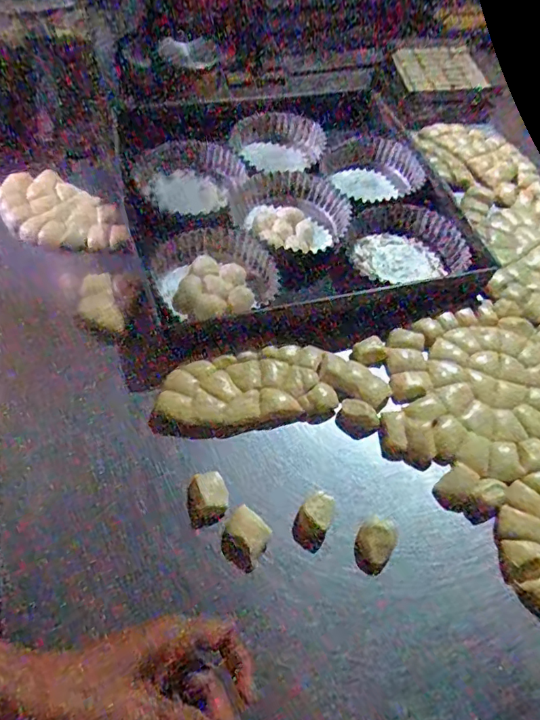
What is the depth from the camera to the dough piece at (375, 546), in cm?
49.9
